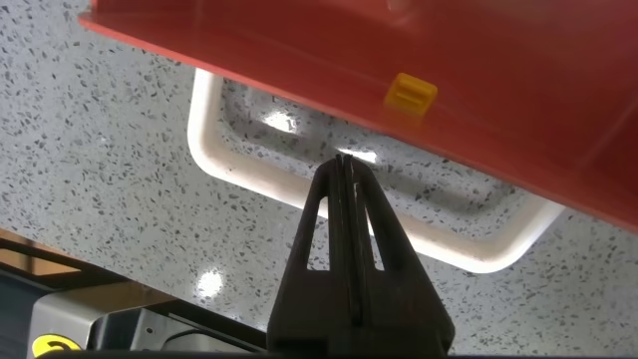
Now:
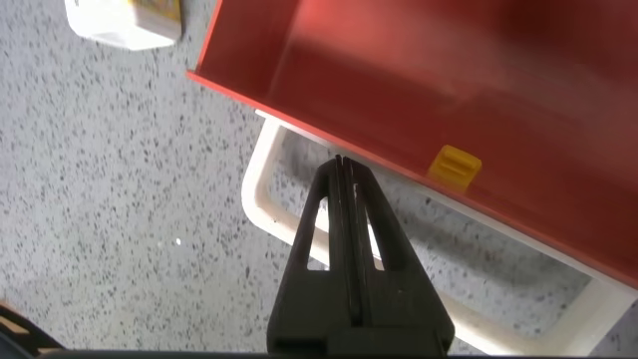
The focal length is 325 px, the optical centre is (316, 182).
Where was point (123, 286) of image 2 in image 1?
[54, 130]
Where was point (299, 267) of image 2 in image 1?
on the gripper
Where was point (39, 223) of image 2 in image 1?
out of view
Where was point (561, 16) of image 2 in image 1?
out of view
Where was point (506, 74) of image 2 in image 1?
out of view
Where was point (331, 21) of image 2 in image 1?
out of view
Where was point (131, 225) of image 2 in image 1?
[40, 33]
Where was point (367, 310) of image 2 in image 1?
on the gripper
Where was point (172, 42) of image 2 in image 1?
out of view
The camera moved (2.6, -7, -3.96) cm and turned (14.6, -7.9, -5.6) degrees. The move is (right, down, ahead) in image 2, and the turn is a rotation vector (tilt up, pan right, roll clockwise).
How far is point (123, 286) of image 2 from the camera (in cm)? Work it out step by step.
Same point in image 1: (54, 130)
Lens distortion: small
Without the rotation = (54, 130) rotated by (-14.6, 7.9, 5.6) degrees = (126, 194)
Shift in y = 194 - 286 = -92 px
Pixels from centre = 194 - 182 = 12 px
Depth = (focal length * move down - pixels from centre * move ahead) / shift = (325 * (-7) - 12 * (-3.96)) / (-92) = (-2275 - (-47.52)) / (-92) = -2227.48 / (-92) = 24.2 cm
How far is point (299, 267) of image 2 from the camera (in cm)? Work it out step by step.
Same point in image 1: it moves with the camera, so can't triangulate
Estimated depth ~ 8.0 cm
